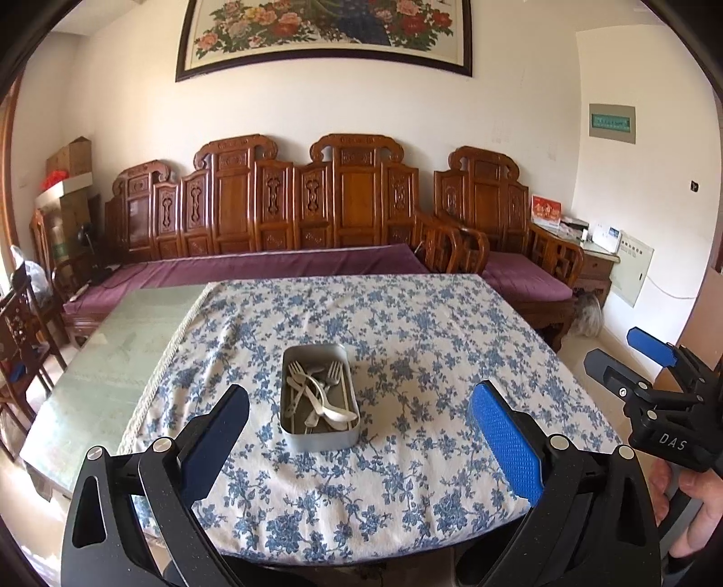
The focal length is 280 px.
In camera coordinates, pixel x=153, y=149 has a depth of 1176 millimeters.
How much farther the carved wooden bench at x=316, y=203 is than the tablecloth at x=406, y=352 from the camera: 832 millimeters.
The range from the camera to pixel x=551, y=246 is 1350 millimeters.
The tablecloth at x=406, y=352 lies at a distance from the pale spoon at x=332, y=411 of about 258 millimeters.
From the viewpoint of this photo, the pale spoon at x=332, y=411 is 409 millimeters away.
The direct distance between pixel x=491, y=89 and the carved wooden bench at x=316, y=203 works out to 1390 millimeters.
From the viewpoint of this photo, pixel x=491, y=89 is 1226 millimeters away.
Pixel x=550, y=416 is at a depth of 435 millimeters.
